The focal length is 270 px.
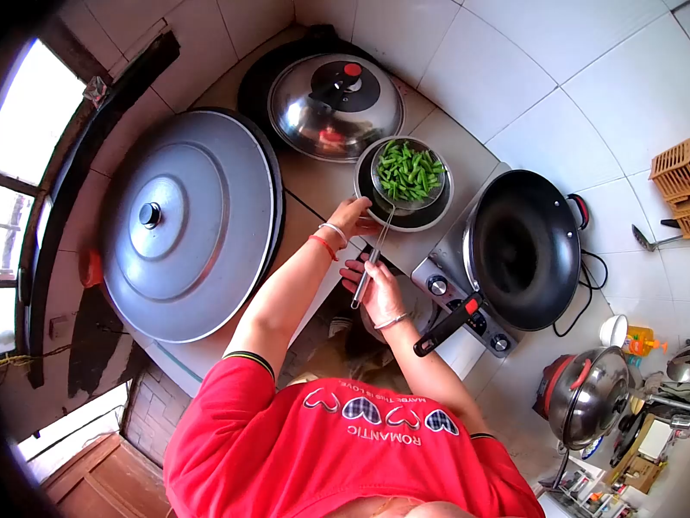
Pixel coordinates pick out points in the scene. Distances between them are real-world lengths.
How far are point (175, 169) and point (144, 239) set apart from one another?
16.1 cm

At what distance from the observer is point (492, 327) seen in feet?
1.74

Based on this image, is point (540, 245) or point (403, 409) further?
point (540, 245)

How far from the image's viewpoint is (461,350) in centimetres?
69.8

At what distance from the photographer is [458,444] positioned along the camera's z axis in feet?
0.77

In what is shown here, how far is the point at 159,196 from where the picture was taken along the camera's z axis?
45.3cm

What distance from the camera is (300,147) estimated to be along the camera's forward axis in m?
0.59

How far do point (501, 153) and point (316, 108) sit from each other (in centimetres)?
50.0

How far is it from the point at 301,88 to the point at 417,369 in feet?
2.08

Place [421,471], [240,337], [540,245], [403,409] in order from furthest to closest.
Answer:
[540,245] → [240,337] → [403,409] → [421,471]

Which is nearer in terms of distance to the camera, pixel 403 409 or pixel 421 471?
pixel 421 471

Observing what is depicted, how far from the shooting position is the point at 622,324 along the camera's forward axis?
22.93 inches

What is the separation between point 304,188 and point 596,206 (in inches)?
29.84

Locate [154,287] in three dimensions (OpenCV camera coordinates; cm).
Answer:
(-42.6, 6.1, 47.3)

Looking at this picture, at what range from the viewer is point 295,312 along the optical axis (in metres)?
0.41

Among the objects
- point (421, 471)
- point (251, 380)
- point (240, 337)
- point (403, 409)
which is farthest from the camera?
point (240, 337)

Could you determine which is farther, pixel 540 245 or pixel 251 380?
pixel 540 245

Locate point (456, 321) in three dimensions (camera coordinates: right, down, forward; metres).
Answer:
(0.183, 0.104, 0.404)

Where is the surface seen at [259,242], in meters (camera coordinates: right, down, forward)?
(-0.165, -0.031, 0.492)

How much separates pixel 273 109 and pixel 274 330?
0.49 m

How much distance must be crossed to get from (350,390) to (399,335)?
0.15m

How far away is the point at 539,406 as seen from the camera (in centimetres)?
56.8

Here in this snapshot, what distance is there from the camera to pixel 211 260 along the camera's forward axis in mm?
482
